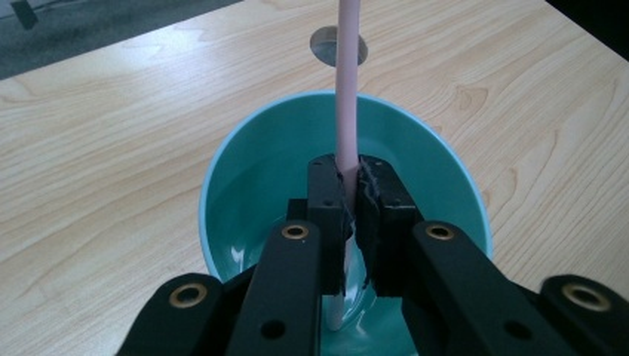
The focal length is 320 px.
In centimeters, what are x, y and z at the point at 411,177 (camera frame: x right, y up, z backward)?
(4.0, 0.0, -13.3)

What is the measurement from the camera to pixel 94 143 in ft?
0.66

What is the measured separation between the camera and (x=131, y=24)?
1.10 meters

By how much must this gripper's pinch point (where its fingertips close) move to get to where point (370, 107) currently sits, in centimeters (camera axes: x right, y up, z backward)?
(1.1, 2.9, -1.1)

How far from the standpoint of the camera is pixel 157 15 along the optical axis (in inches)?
44.87

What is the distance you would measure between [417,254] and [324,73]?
0.713ft

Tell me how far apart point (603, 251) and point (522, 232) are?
2.35 inches

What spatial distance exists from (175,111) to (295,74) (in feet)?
0.31

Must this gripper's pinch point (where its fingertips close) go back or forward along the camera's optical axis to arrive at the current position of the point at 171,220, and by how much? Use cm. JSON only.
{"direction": "forward", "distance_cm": 7.6}

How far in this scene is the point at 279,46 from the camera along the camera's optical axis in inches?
10.47

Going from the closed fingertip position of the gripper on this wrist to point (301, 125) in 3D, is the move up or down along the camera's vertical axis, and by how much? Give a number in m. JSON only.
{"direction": "up", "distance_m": 0.023}

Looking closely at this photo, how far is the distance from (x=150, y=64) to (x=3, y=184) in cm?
11.8

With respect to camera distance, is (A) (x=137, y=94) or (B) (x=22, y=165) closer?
(B) (x=22, y=165)

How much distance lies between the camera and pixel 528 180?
242 mm

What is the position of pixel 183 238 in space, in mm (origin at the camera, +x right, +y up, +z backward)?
(-75, -34, -184)

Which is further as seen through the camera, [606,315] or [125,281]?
[125,281]

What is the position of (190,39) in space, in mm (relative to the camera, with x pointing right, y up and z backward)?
(-98, 110, -254)

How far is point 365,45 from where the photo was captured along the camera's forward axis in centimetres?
28.4

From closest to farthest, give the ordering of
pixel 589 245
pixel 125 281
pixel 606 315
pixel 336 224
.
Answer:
pixel 606 315, pixel 336 224, pixel 125 281, pixel 589 245

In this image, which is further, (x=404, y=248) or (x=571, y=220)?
(x=571, y=220)

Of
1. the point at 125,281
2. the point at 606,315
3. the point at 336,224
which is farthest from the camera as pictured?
the point at 125,281

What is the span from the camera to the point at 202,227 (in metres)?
0.09

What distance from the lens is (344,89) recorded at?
9.1 centimetres

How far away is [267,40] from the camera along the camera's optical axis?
0.877ft

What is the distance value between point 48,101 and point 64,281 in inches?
4.84

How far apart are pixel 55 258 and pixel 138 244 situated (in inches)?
1.60

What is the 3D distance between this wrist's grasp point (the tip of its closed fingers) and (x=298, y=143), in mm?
34
